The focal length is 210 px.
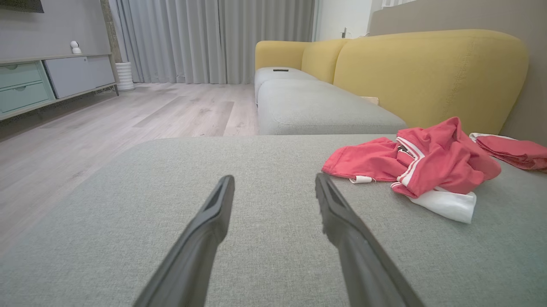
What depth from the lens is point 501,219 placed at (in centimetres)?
27.1

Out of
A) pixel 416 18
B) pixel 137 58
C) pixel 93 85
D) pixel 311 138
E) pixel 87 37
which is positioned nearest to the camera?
pixel 311 138

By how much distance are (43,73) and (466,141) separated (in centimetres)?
255.3

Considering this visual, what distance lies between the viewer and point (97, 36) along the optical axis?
8.529 ft

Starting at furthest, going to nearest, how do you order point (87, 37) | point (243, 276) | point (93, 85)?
point (87, 37), point (93, 85), point (243, 276)

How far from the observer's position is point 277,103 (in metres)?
0.945

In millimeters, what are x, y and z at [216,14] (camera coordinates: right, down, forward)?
(-893, -2314, 3190)

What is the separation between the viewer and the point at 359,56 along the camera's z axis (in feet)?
4.219

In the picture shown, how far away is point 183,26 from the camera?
3.222 meters

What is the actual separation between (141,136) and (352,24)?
213.9cm

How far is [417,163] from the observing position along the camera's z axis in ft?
0.974

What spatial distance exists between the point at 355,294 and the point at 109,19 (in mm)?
3814

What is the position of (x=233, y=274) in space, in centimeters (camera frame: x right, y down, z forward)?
(-3.9, 11.3, 20.6)

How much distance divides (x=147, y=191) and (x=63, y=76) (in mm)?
2335

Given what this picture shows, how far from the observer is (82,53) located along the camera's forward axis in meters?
2.377

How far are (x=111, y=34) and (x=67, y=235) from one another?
11.540 ft

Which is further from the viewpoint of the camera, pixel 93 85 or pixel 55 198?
pixel 93 85

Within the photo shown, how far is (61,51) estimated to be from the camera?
2081 millimetres

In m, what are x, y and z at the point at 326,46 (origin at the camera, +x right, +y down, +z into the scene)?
(0.479, -1.056, 1.873)

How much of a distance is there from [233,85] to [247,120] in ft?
6.547

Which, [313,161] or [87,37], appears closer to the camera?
[313,161]

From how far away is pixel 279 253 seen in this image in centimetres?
22.6

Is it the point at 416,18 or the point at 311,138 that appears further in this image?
the point at 416,18
